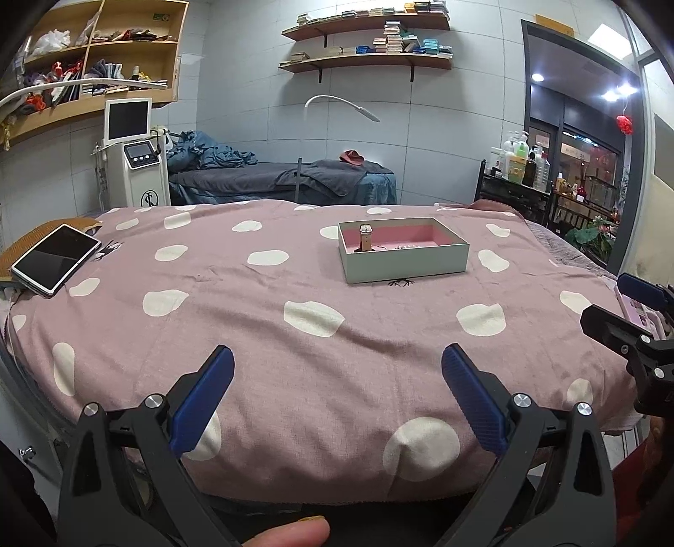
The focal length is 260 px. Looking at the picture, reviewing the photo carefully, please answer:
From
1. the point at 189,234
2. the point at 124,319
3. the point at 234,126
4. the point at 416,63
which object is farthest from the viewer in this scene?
the point at 234,126

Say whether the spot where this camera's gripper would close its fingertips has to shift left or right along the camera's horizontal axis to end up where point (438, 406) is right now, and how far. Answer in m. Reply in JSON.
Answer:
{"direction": "right", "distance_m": 0.086}

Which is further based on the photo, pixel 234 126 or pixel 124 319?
pixel 234 126

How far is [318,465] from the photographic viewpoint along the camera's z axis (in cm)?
16.0

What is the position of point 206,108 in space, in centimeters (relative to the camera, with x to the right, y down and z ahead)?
(-140.8, -176.8, 214.0)

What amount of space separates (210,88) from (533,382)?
3.17 m

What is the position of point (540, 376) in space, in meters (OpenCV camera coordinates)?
(0.208, 0.107, 0.186)

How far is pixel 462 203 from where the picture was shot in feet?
4.78

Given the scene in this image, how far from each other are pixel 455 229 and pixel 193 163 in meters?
1.94

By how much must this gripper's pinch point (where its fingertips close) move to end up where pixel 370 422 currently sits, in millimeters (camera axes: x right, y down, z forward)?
(27, 85, 49)

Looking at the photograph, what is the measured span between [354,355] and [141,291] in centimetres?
31.4

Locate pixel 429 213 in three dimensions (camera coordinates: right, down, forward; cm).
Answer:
(24.7, -15.3, 64.6)

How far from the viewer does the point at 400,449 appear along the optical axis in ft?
0.53

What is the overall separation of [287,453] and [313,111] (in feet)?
6.62

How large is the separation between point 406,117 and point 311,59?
2.741 feet

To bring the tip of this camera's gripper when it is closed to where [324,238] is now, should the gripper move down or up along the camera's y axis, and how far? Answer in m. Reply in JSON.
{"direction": "up", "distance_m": 0.103}

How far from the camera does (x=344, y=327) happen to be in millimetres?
259

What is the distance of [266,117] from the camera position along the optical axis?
186.7 centimetres

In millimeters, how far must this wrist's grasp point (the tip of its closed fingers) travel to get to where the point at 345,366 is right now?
106

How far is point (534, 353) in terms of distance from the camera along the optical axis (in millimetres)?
211

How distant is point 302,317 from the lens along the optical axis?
0.901 feet

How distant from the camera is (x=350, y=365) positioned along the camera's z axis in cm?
22.6

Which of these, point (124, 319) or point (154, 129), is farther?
point (154, 129)

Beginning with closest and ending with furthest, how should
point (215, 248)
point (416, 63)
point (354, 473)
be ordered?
1. point (354, 473)
2. point (215, 248)
3. point (416, 63)

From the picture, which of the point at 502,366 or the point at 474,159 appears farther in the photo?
the point at 474,159

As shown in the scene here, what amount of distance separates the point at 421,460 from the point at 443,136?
1.65 m

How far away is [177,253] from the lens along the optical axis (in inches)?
16.48
